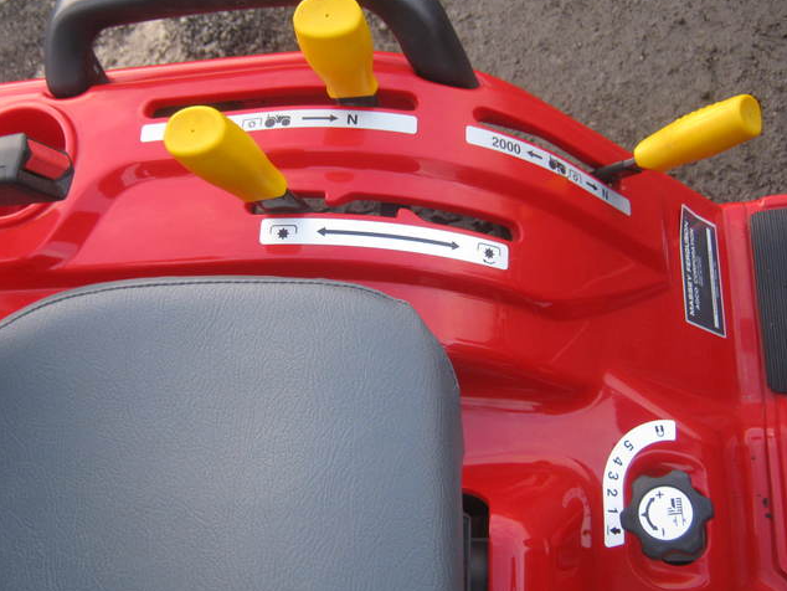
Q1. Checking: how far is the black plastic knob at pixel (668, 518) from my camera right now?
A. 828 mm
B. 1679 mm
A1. A

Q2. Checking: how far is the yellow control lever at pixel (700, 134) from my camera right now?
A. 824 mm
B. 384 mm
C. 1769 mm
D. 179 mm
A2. A

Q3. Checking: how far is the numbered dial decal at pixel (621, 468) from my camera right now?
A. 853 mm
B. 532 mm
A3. A

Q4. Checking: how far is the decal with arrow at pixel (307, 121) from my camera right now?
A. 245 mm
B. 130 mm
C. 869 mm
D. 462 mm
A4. C

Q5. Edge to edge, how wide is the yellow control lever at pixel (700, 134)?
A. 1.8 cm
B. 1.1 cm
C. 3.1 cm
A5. C

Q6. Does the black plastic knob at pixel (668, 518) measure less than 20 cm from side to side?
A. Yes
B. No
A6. A

